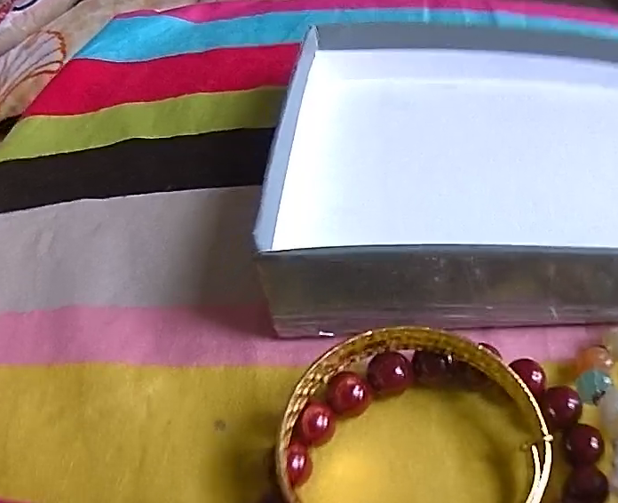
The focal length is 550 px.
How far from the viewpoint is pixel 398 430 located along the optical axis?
0.424 feet

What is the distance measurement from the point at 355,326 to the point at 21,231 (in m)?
0.17

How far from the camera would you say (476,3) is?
0.37 m

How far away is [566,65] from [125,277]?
23.0 cm

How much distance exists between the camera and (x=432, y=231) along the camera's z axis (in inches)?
6.98

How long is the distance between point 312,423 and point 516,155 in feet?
0.46

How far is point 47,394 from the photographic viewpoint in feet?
0.51

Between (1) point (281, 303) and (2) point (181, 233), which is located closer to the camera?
(1) point (281, 303)

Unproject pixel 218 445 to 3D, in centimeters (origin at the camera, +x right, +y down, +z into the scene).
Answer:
(-2.5, 4.8, 13.4)

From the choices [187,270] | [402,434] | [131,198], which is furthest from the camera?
[131,198]

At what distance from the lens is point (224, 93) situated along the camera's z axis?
0.28 m

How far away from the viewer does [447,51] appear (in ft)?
0.85

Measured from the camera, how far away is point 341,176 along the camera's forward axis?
0.20 metres

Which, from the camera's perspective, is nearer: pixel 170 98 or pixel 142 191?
pixel 142 191

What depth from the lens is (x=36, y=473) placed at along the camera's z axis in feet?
0.44

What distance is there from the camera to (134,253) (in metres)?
0.20

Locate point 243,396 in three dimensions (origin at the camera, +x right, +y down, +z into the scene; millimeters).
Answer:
(-18, 38, 144)

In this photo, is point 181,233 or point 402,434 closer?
point 402,434

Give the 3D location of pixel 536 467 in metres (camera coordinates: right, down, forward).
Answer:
(0.050, 0.048, 0.107)

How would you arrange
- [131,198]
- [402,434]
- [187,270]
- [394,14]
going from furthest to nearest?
[394,14], [131,198], [187,270], [402,434]

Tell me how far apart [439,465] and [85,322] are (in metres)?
0.12

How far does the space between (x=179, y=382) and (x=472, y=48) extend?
0.691ft

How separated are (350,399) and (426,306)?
32 mm
